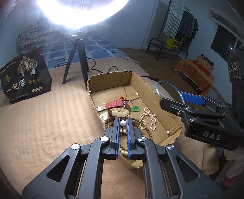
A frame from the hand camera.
The spot at (63, 109) and the white bead at pixel (123, 123) sit about 8.4 inches from each other.
From the lens, the white bead at pixel (123, 123) is about 4.6 inches away.
The z-distance from the camera to the spot at (180, 145) is 9.0 inches.
Relative to the camera, the spot at (145, 108) sits at a depth of 11.7 inches.
